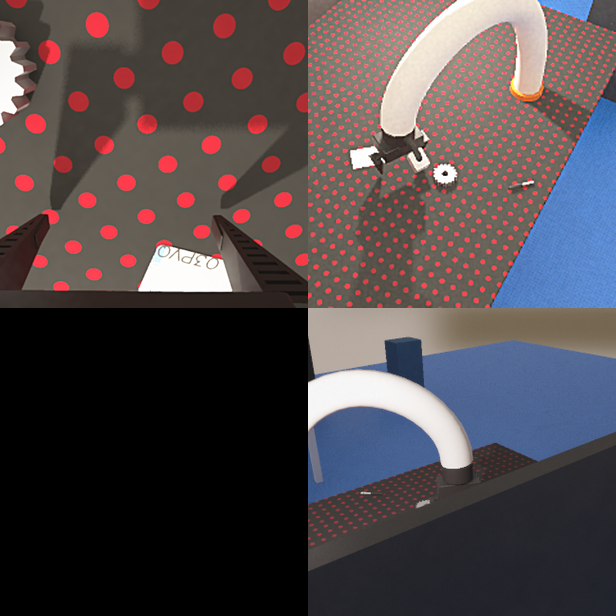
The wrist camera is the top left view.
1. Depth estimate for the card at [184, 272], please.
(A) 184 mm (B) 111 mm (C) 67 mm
(A)
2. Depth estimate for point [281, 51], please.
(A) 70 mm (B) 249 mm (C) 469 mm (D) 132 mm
(D)
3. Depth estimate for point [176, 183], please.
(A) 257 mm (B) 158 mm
(B)
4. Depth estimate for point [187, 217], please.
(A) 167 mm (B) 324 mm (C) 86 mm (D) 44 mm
(A)
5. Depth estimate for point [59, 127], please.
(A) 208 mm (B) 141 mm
(B)
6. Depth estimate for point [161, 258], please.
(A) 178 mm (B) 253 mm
(A)
